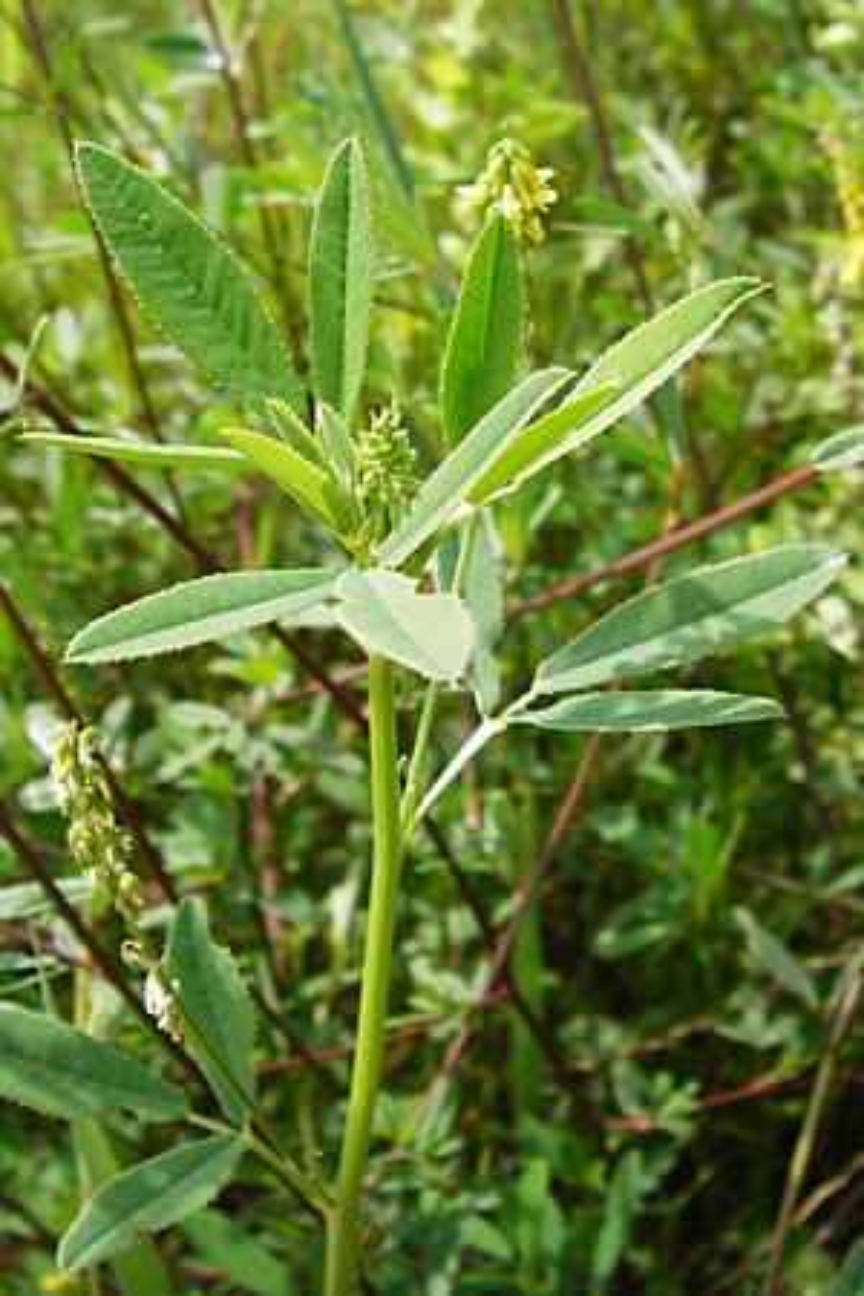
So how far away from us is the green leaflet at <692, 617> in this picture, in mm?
Roughly 265 millimeters from the viewpoint.
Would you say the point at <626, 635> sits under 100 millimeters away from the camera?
no
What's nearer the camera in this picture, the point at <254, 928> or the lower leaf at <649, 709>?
The lower leaf at <649, 709> is nearer the lens.
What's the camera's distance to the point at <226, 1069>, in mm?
278 millimeters or so.
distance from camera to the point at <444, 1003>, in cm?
36.5 centimeters from the camera.
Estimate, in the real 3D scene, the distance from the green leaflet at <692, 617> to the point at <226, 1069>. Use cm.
~6.3 centimeters
